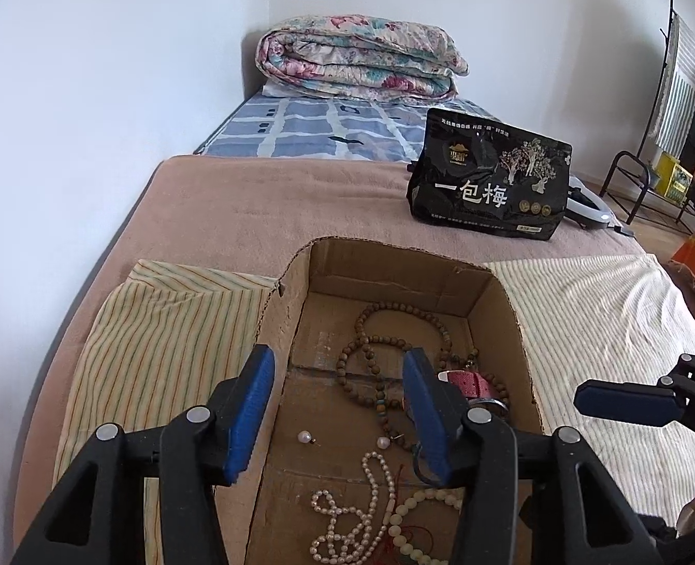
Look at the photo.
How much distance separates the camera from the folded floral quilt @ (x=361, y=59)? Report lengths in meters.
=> Approximately 0.878 m.
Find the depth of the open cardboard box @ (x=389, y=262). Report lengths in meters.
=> Approximately 0.263 m.
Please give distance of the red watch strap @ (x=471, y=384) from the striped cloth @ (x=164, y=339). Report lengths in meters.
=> Approximately 0.233 m.
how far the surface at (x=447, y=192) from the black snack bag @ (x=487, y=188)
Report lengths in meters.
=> Approximately 0.059 m.
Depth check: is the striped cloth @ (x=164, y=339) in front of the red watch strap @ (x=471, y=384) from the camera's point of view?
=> No.
